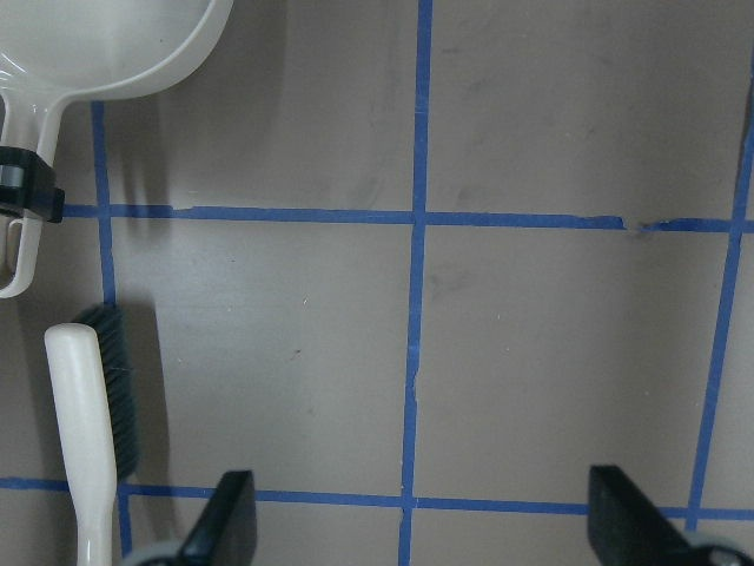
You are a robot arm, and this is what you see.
> The white brush handle at pixel <74, 360> sideways from the fingers: how far, in inches?
left by 9.2
> Distance the end effector must still advance to come level with the white brush handle at pixel <74, 360>, in inches? Digits only.
9.0
